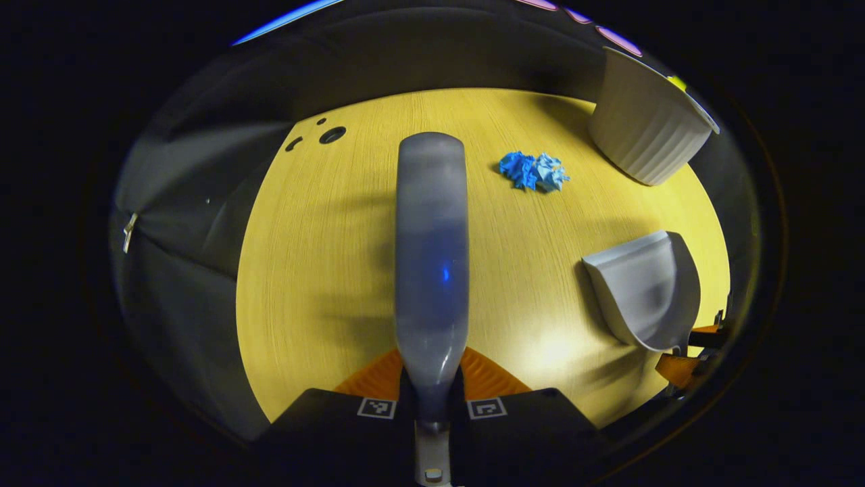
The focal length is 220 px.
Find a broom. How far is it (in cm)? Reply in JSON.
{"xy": [430, 257], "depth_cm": 11.0}
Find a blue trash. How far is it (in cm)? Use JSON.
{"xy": [534, 170], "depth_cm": 23.0}
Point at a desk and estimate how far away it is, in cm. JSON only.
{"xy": [324, 270], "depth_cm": 23.1}
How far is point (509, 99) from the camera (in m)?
0.341
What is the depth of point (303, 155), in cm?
32.8
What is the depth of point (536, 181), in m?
0.236
